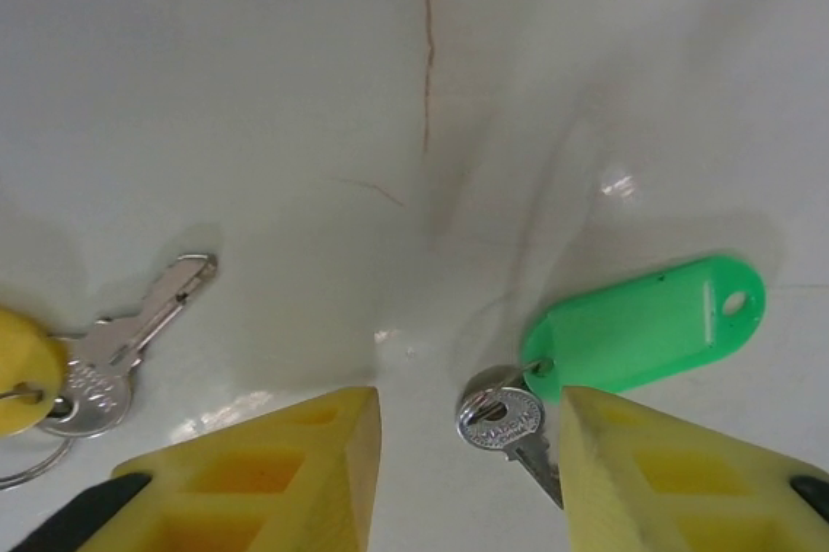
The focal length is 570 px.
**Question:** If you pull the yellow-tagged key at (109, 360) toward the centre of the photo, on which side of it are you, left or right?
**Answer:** Right

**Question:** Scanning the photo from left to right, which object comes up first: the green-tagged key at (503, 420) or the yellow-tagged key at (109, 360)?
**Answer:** The yellow-tagged key

